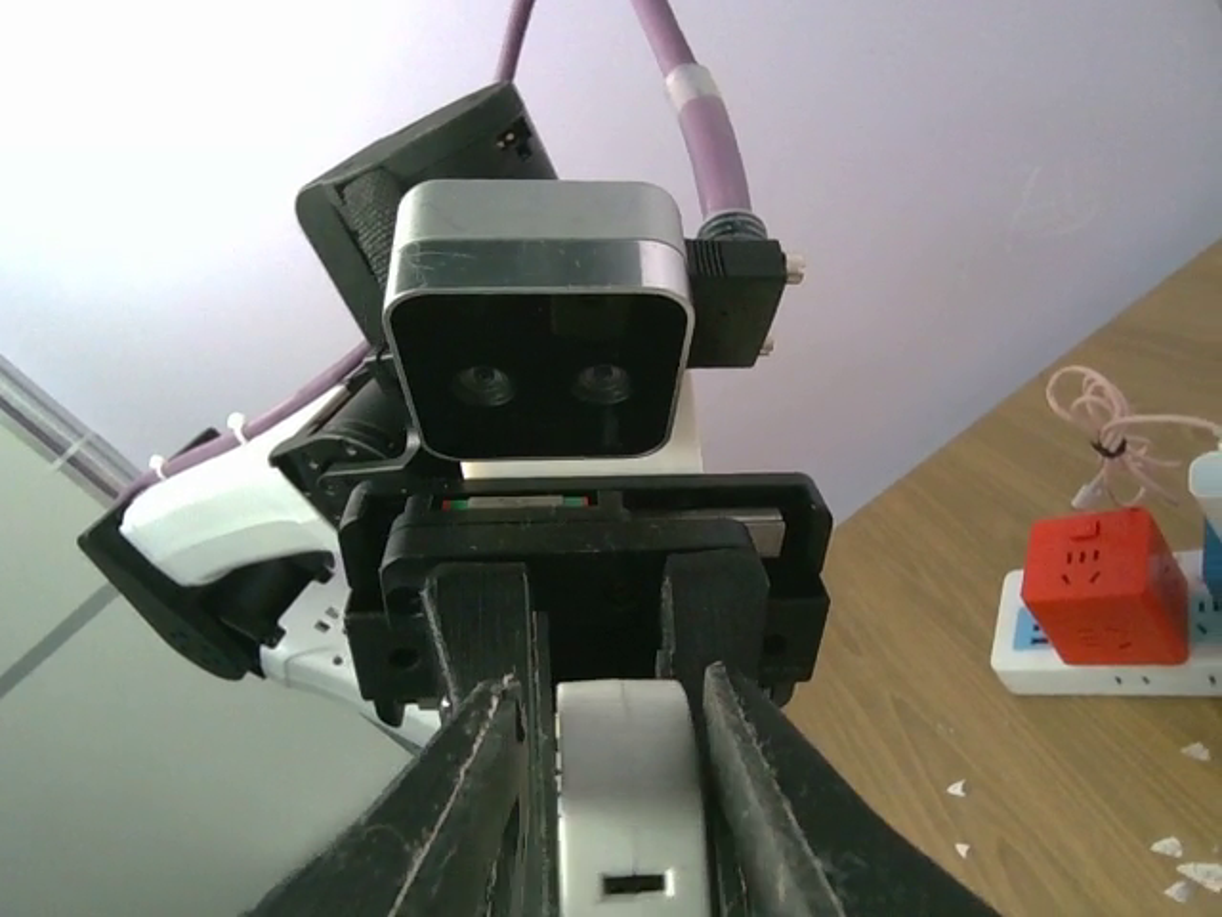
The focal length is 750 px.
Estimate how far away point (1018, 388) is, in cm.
72.5
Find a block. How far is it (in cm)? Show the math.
Location: (627, 803)
Opposite edges: (557, 800), (700, 797)
Size in pixels = √((700 − 557)² + (800 − 797)²) = 143 px
True size ≈ 1.6 cm
Depth = focal length × true size ÷ size in pixels = 750 × 1.6 ÷ 143 = 8.4 cm
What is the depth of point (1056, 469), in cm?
57.3
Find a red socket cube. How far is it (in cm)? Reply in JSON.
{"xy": [1104, 583], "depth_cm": 37.2}
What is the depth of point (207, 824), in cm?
82.8
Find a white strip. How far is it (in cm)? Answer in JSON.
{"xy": [1096, 681], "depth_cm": 41.3}
